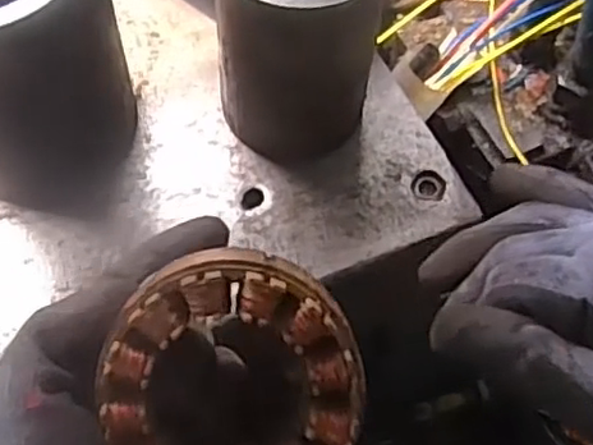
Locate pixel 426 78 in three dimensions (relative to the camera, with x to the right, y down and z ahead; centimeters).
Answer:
(9.8, -11.2, 59.2)

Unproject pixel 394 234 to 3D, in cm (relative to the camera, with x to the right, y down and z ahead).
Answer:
(5.4, 0.5, 44.7)

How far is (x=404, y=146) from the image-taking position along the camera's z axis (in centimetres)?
47.4

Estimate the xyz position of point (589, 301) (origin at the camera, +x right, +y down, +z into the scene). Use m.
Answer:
(0.101, 0.026, 0.282)

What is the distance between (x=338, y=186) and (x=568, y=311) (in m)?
0.193

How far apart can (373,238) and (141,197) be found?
5.36 inches

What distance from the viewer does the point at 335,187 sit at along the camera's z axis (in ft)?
1.505

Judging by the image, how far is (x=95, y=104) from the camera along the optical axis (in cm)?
40.6

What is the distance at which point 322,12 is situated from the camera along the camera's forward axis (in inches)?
14.03

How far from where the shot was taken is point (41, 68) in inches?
14.00

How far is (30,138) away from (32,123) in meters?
0.012

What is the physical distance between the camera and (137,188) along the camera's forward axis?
1.481 ft

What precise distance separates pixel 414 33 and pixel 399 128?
0.629 ft

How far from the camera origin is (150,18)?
20.15 inches

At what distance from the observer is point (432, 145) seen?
474 mm

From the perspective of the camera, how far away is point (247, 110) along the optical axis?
17.28 inches
